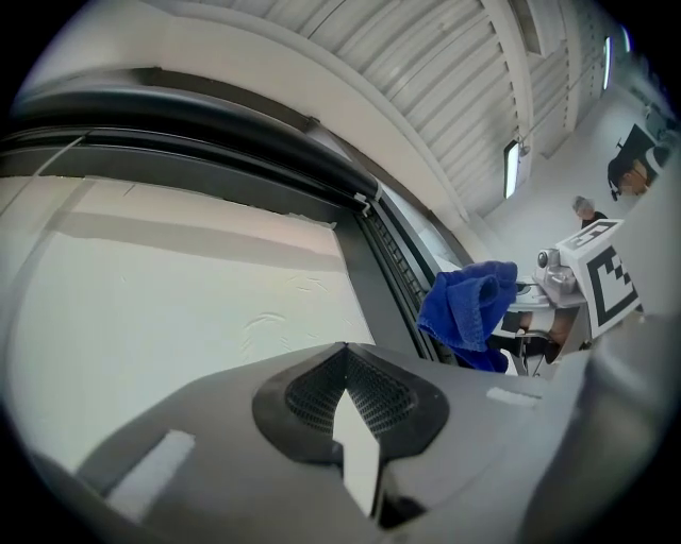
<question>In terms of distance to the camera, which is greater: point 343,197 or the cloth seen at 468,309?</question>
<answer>point 343,197</answer>
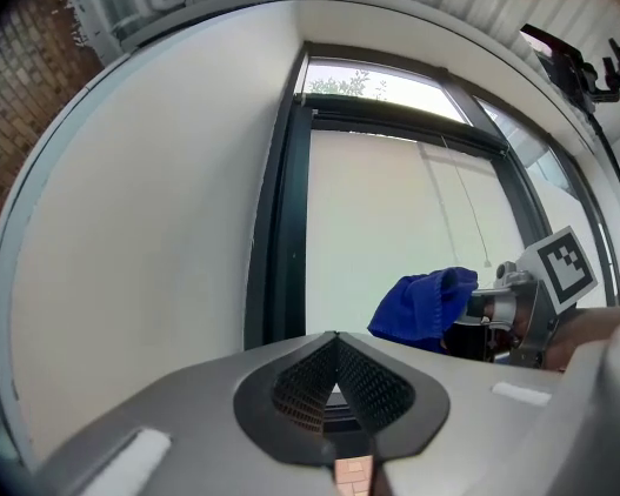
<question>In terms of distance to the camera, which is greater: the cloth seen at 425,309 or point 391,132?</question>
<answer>point 391,132</answer>
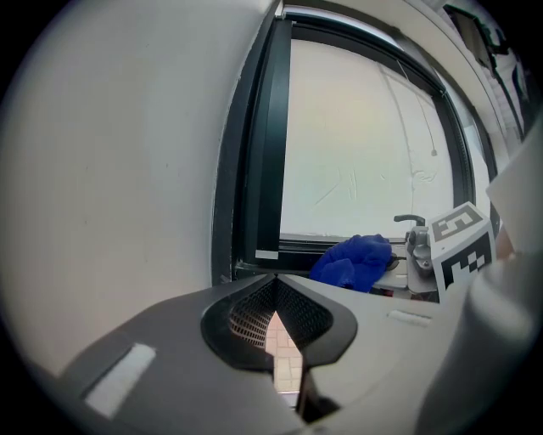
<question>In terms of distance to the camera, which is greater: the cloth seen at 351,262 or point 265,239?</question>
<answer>point 265,239</answer>
